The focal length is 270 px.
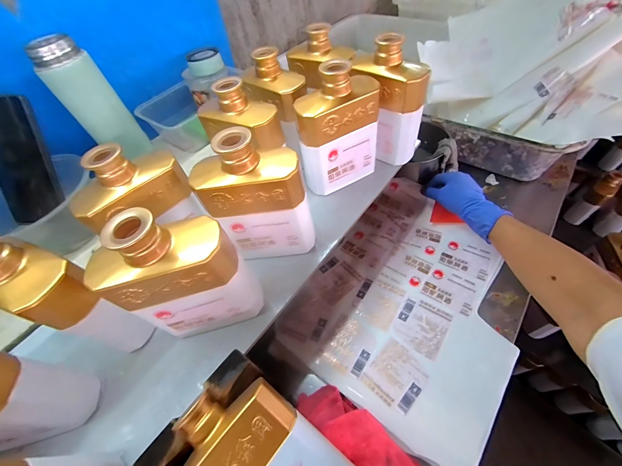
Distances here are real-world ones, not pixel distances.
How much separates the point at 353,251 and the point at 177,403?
13.34 inches

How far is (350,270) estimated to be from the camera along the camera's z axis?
1.548ft

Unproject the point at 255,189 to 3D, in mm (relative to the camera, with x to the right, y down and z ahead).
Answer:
(-54, -43, 265)

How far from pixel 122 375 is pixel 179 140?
1.359 ft

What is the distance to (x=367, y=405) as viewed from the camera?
0.348 meters

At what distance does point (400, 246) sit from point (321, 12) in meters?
0.734

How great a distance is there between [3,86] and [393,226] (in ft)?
2.025

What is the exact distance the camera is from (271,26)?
0.677 meters

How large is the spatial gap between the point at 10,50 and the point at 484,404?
758mm

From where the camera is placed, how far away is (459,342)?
0.380 metres

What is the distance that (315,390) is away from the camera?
36.3 cm

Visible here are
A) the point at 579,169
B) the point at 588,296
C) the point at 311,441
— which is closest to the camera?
the point at 311,441

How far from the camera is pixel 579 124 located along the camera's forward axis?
1.431 feet

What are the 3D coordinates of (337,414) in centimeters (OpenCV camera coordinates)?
(3.2, 22.0, 33.0)

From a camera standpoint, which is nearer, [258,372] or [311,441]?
[311,441]

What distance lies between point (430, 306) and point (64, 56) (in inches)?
22.95

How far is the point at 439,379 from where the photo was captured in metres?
0.357

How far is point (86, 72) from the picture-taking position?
0.343 meters

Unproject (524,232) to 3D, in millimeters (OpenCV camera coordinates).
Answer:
(283, -1, 361)

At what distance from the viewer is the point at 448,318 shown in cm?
40.3

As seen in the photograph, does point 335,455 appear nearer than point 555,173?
Yes

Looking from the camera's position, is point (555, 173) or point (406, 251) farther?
point (555, 173)

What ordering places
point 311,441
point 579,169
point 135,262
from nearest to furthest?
point 135,262, point 311,441, point 579,169
